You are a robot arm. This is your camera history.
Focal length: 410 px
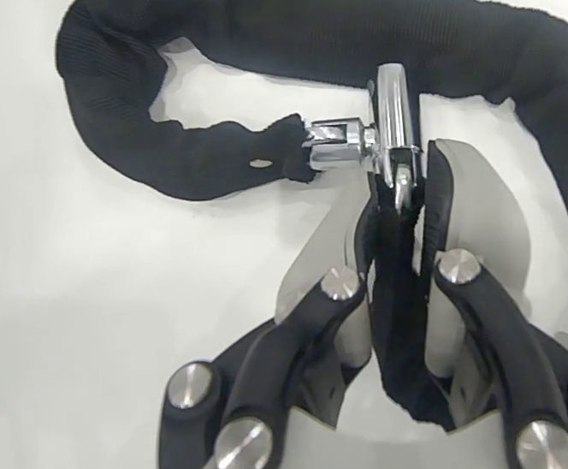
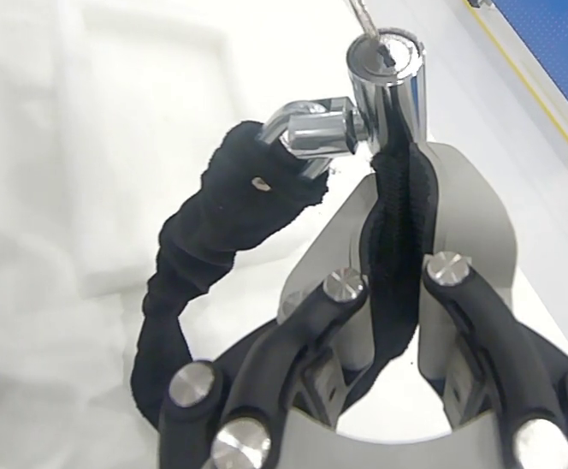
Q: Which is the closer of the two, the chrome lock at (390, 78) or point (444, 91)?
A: chrome lock at (390, 78)
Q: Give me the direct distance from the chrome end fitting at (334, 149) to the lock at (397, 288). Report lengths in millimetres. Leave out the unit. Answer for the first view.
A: 47
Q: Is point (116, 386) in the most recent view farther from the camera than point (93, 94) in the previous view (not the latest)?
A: Yes
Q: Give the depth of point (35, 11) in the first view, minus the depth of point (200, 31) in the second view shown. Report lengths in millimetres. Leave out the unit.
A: -234
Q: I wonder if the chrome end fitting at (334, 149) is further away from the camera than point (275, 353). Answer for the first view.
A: Yes
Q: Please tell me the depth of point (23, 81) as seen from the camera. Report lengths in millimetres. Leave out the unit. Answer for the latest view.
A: 351
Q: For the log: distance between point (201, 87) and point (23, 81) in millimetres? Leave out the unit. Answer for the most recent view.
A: 143
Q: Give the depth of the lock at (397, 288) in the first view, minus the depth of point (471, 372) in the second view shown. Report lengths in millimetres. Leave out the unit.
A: 36
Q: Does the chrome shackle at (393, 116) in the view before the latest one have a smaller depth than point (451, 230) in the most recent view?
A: No
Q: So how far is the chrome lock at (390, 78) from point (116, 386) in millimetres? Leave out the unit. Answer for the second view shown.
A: 281
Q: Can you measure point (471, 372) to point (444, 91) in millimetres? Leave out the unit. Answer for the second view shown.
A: 2146
